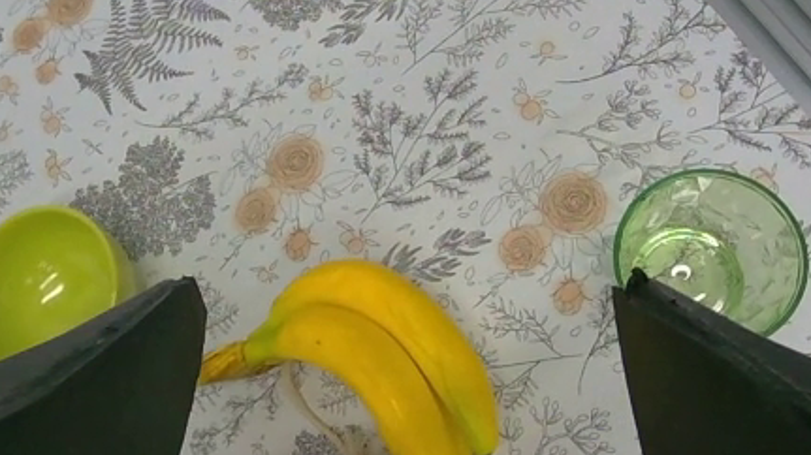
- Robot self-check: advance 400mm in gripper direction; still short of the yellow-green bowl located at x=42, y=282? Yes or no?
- No.
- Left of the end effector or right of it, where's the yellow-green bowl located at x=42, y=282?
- That's left.
